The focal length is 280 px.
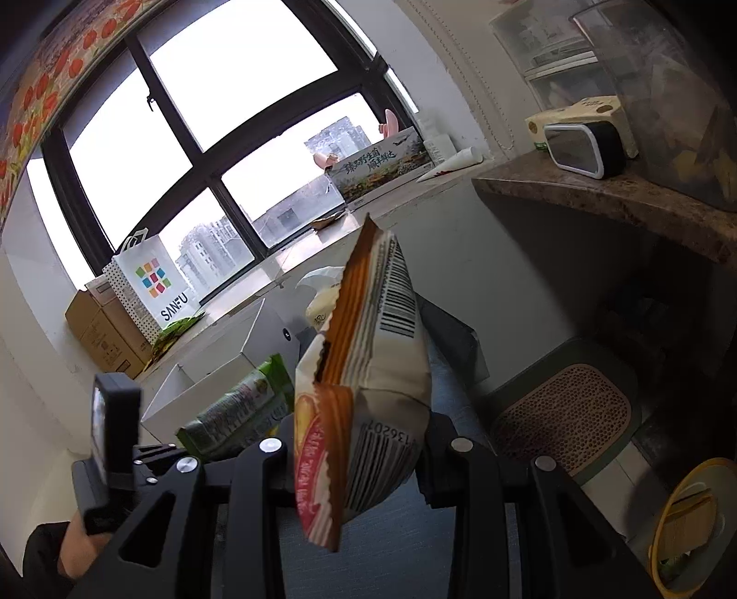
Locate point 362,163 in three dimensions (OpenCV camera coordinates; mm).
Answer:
(-3, -460, 751)

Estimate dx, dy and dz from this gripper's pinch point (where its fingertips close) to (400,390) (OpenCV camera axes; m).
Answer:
(0.009, -0.017, -0.054)

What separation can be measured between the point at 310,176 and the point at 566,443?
1265mm

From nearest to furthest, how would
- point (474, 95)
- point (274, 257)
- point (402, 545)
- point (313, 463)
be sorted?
point (313, 463)
point (402, 545)
point (474, 95)
point (274, 257)

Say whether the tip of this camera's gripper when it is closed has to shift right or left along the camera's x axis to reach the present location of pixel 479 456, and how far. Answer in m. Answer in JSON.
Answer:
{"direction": "right", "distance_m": 0.033}

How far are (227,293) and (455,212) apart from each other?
0.783 metres

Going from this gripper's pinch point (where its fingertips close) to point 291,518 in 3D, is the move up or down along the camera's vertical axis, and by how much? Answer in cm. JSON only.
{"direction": "down", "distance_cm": 17.2}

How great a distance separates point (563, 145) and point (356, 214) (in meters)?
0.562

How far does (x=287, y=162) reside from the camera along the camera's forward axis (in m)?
0.963

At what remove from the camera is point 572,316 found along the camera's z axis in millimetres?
700

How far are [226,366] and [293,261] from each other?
35.5cm

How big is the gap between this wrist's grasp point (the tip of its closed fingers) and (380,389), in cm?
5.8

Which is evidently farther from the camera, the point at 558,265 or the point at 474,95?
the point at 558,265

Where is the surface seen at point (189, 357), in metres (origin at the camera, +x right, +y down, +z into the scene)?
(-0.389, 0.085, 0.545)

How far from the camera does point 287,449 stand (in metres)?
0.080

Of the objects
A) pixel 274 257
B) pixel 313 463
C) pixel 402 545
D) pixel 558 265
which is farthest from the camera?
pixel 274 257

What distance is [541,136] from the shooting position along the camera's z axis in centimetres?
39.0

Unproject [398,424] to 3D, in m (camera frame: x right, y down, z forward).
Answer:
(0.010, 0.029, 0.073)

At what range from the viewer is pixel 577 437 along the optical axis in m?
0.579

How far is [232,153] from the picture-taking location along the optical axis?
0.884 m

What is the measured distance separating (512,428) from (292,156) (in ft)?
4.053

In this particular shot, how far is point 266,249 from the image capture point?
109.4 centimetres

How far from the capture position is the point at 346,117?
0.900 metres

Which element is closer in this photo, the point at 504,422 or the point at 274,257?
the point at 504,422

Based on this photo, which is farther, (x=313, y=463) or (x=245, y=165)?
(x=245, y=165)

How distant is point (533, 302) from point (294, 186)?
93.9 centimetres

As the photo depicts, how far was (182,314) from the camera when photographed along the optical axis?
3.232ft
